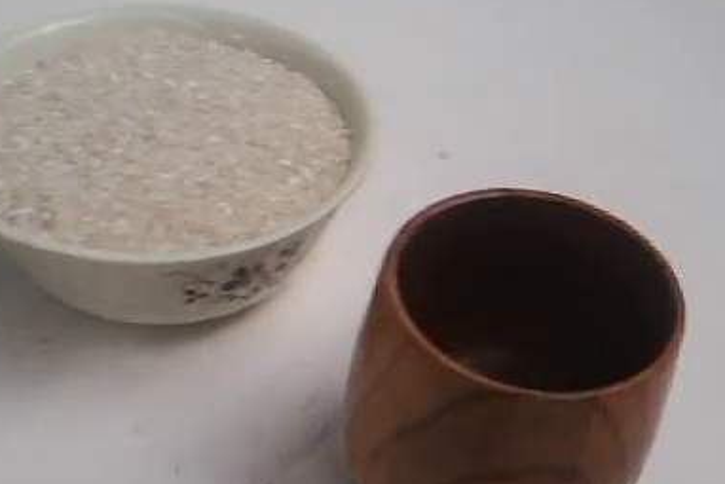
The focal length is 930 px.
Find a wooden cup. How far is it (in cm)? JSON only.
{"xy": [515, 357], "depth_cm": 25.5}
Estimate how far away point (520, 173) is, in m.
0.363
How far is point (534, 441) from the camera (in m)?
0.190
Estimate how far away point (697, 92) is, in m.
0.417
